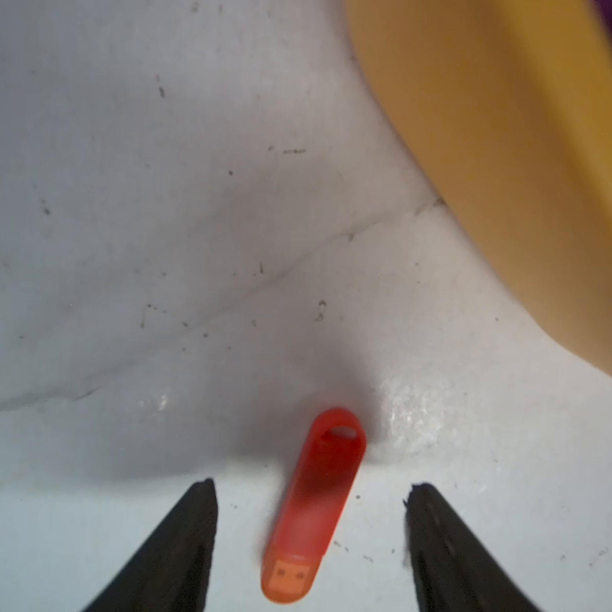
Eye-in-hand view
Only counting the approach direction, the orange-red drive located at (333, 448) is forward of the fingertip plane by 1.1 centimetres.
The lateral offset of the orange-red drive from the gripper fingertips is 0.4 centimetres right.
